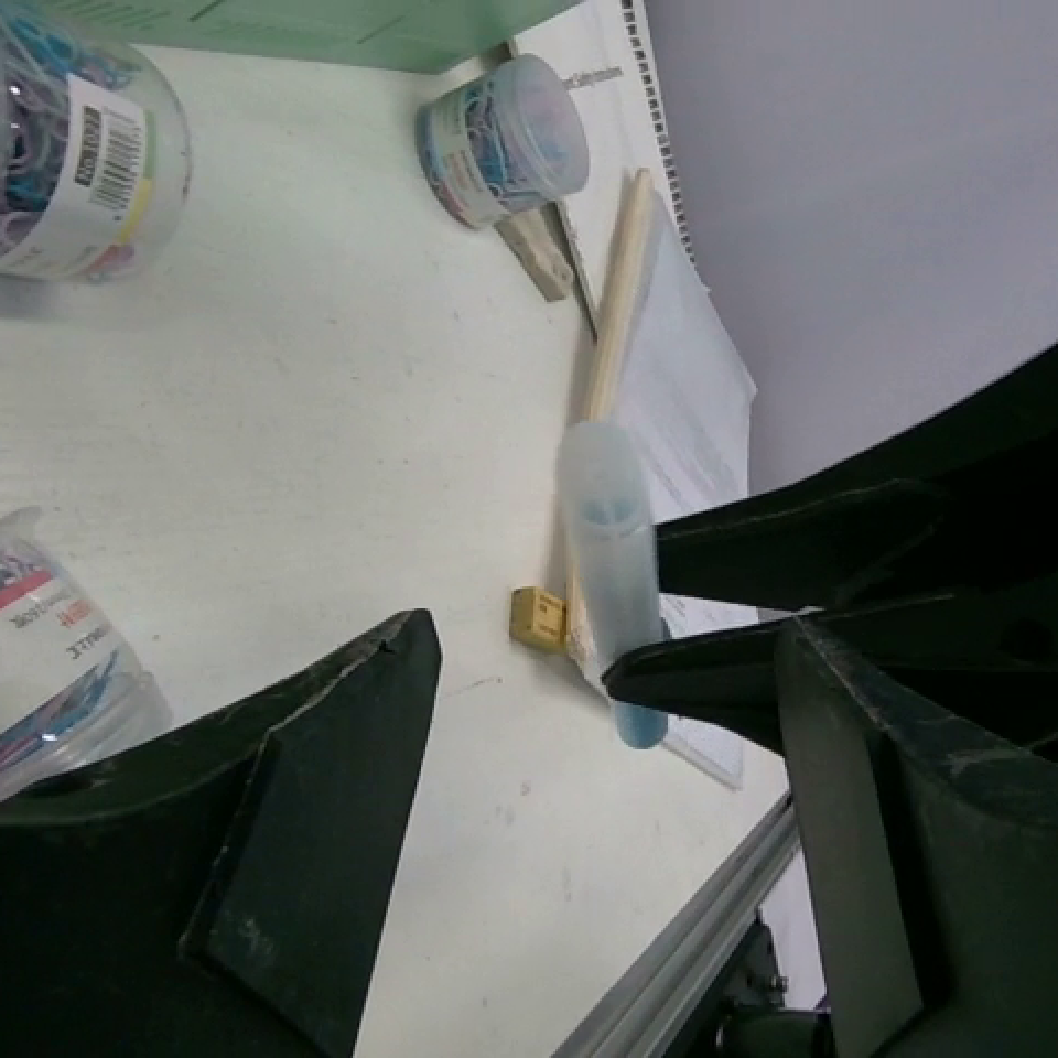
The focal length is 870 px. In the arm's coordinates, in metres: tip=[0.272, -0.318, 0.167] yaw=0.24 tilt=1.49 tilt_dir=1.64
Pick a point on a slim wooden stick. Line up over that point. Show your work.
Slim wooden stick: pixel (613, 287)
Spot straight below the gripper: (67, 732)
Error right in the picture: about 0.200 m
Error up in the picture: about 0.303 m
Picture right, in the arm's axes = (cos(yaw), sin(yaw)) = (cos(0.24), sin(0.24)) = (0.971, 0.238)
Picture up, in the arm's axes = (-sin(yaw), cos(yaw)) = (-0.238, 0.971)
Move = error right * picture right + error up * picture up = 0.200 * (0.971, 0.238) + 0.303 * (-0.238, 0.971) = (0.122, 0.342) m
New position = tip + move = (0.272, -0.318) + (0.122, 0.342) = (0.394, 0.024) m
Length of the move = sqrt(0.122^2 + 0.342^2) = 0.363 m
Lined up before moving (within 0.02 m)? 0.363 >= 0.02, so no
